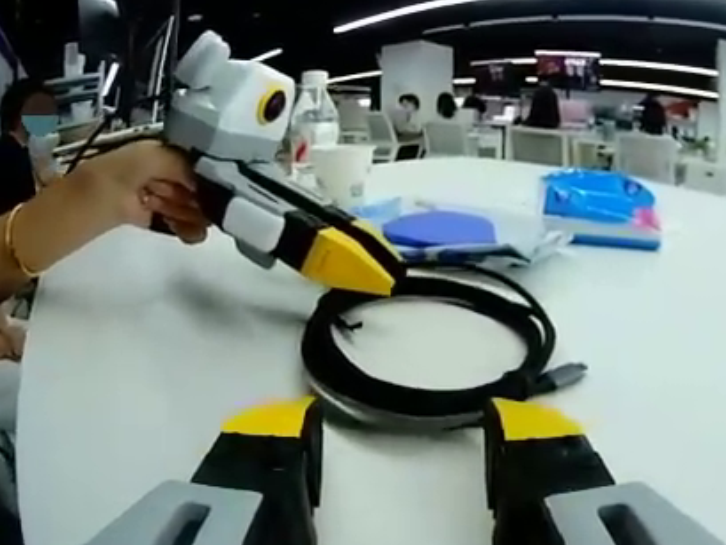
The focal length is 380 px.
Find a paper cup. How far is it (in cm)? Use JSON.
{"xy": [339, 167], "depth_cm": 40.0}
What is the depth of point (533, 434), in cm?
8.4
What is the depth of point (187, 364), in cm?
16.9
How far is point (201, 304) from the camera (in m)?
0.236
